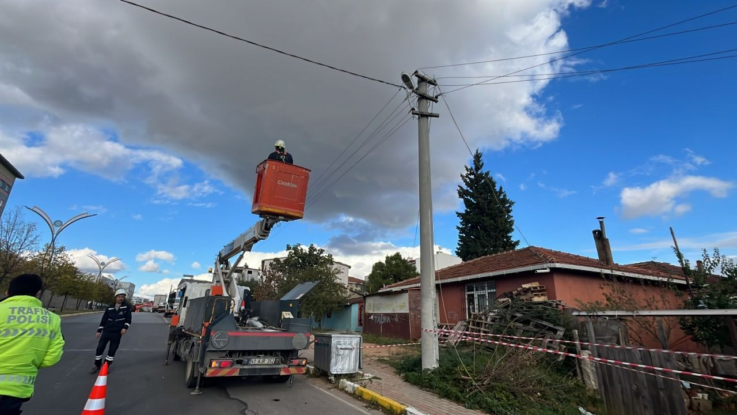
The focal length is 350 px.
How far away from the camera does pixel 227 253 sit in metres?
9.71

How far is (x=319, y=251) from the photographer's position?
38.2 m

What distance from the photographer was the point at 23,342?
9.39 ft

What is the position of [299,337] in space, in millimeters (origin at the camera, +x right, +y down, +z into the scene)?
(-1424, 2688, 7219)

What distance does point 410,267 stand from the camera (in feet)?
133

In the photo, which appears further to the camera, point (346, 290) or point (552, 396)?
point (346, 290)

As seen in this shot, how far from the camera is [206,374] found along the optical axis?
615cm

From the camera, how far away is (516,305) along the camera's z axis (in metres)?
10.6

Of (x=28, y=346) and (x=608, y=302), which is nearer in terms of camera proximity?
(x=28, y=346)

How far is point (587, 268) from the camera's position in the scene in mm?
12523

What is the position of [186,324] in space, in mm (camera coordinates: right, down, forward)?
(-4530, 2922, 8695)

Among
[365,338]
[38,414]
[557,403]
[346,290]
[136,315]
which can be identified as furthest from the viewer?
[136,315]

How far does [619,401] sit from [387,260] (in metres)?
35.4

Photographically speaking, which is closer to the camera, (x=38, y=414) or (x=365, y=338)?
(x=38, y=414)

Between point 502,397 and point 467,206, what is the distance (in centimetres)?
2782

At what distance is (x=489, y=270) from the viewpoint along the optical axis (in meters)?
14.1

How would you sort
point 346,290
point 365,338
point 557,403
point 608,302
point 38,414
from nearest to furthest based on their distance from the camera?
point 38,414 < point 557,403 < point 608,302 < point 365,338 < point 346,290

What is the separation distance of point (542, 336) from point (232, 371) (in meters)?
7.46

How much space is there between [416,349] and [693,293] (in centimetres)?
859

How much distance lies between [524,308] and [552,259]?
285cm

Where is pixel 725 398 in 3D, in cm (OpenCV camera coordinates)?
(682, 365, 666)

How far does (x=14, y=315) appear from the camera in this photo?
9.43 feet

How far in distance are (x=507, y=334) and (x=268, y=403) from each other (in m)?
6.71
